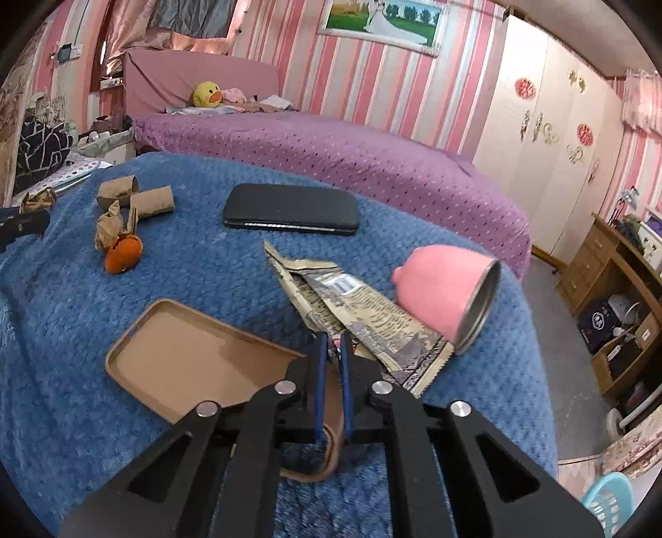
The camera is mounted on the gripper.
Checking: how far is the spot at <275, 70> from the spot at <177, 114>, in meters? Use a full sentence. Measured point to point, the spot at <275, 70> and the spot at <177, 114> are 1.793 m apart.
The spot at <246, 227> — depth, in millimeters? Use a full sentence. In camera coordinates, the spot at <246, 227> has a depth of 257 mm.
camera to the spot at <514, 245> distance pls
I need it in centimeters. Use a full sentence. Looking through the camera, the spot at <514, 245> is about 74.4 cm away.
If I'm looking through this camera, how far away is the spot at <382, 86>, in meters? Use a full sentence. The distance from the camera to the spot at <382, 86> is 2.114 m.
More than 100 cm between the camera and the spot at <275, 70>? yes
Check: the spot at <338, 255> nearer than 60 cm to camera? yes
